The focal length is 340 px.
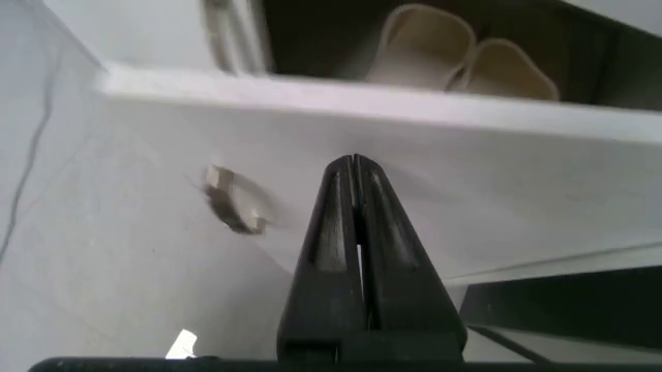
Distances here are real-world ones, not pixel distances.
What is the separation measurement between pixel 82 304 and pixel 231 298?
0.41 meters

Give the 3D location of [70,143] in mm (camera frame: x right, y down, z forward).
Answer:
(-786, -120, 1018)

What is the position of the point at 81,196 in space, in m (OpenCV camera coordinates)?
(-0.715, 0.042, 0.964)

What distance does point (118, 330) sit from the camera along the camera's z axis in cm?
87.2

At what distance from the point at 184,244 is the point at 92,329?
1.046 ft

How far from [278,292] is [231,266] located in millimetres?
147

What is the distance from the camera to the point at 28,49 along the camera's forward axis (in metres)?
1.13

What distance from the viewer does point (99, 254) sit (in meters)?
0.92

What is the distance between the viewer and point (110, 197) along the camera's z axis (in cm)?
95.9

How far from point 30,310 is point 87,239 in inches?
8.89

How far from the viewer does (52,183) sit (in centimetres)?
98.0

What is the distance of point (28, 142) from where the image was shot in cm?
102.5

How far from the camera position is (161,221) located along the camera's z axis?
933 mm

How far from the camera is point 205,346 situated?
85.4 centimetres

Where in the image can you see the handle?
[237,202]
